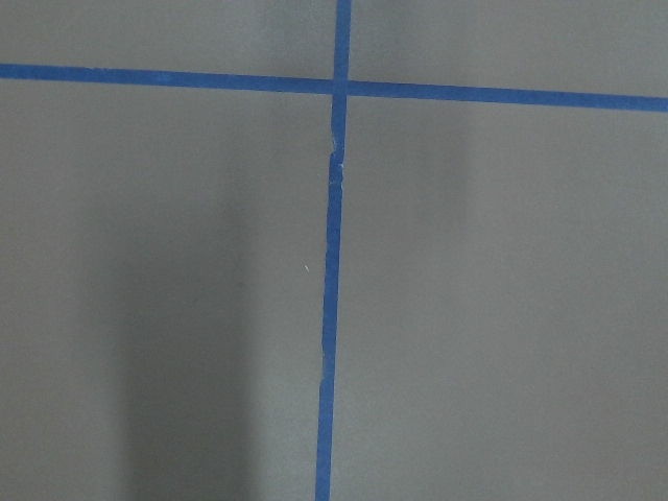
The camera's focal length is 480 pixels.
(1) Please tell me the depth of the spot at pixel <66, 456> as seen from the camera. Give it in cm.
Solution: 33.2
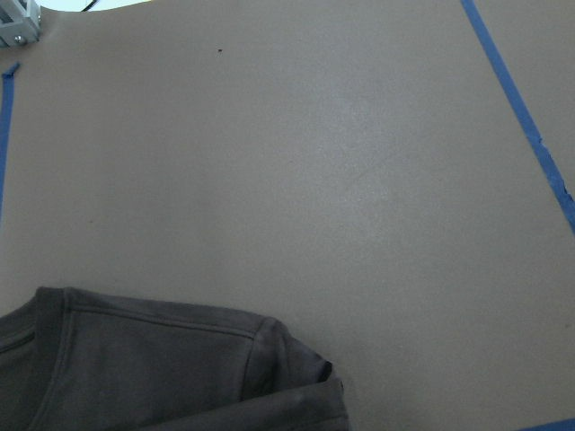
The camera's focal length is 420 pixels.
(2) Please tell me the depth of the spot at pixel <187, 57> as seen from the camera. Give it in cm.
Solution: 35.8
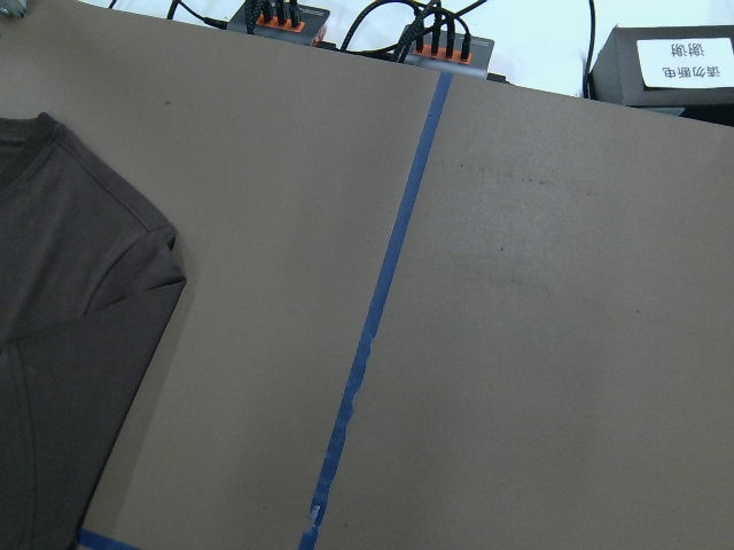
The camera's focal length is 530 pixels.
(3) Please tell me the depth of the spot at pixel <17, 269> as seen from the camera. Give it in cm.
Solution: 40.9
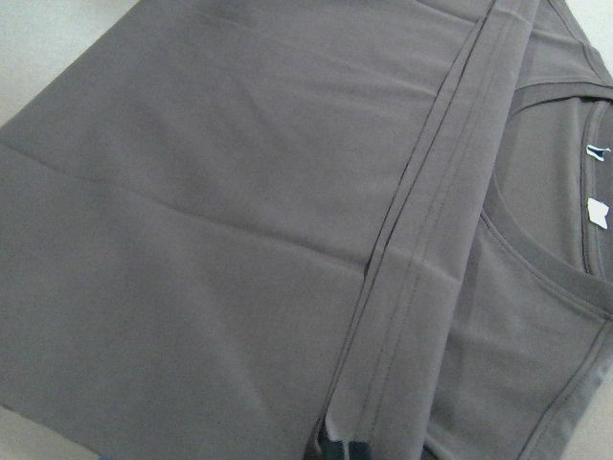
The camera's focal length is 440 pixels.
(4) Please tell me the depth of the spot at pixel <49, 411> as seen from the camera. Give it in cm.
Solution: 18.8
